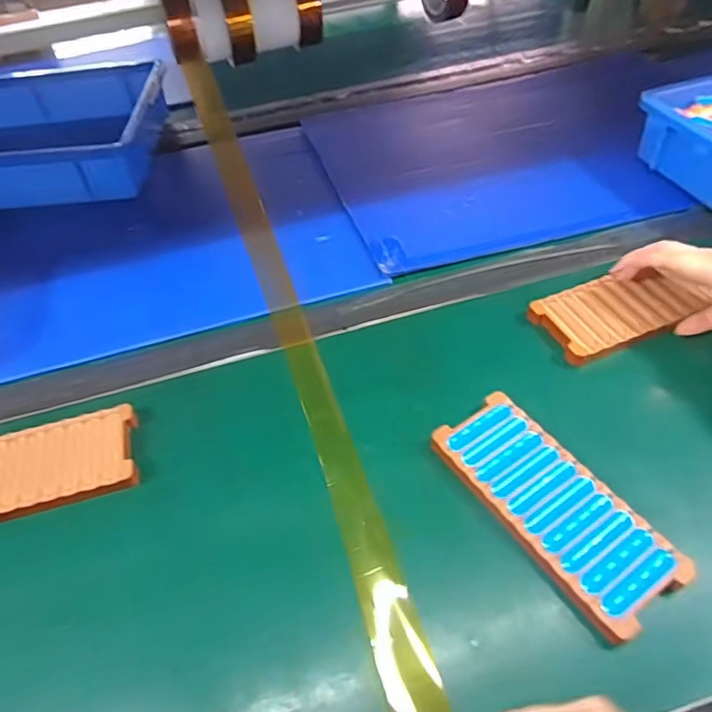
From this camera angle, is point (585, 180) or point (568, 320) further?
point (585, 180)

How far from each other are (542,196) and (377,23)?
2.265 ft

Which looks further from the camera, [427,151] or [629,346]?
[427,151]

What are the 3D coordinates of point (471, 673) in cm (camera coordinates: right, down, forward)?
(7.1, 19.6, 33.7)

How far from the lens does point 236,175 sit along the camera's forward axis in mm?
481

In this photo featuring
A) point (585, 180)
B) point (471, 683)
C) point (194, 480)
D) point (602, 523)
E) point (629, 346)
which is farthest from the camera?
point (585, 180)

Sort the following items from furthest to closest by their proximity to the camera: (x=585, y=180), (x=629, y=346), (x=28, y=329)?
(x=585, y=180) > (x=28, y=329) > (x=629, y=346)

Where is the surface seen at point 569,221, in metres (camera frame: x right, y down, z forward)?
(0.248, -0.157, 0.632)

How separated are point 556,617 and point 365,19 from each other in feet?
3.741

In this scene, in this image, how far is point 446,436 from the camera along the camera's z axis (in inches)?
16.69

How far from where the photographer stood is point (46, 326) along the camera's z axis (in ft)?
1.810

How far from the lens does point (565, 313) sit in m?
0.504

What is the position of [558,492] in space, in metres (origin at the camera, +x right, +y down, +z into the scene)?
(0.145, 0.098, 0.393)

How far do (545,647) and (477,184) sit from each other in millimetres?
502

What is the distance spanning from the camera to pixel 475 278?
55.5 centimetres

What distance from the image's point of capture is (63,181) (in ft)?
2.115

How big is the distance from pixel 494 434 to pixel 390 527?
0.115m

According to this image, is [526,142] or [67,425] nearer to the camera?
[67,425]

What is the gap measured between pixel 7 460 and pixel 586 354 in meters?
0.494

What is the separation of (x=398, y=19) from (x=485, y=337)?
898 millimetres

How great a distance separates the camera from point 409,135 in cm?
72.8

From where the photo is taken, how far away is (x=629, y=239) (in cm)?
58.6

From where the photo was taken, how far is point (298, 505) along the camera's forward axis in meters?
0.411
